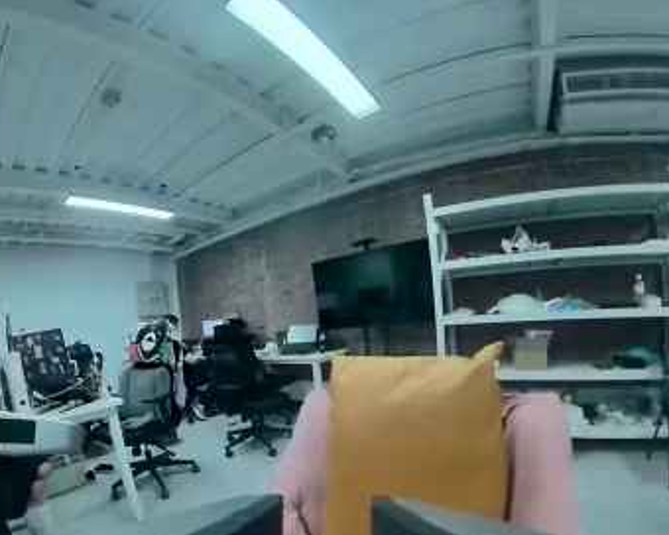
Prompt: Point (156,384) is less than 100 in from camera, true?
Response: Yes

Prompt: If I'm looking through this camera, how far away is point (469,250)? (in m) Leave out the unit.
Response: 2.710

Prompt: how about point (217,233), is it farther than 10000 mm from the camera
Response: No

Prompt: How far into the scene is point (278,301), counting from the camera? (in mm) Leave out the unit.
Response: 3862

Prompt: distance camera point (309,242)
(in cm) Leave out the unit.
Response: 372.0

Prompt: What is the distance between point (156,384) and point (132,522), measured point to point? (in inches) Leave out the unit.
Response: 36.8

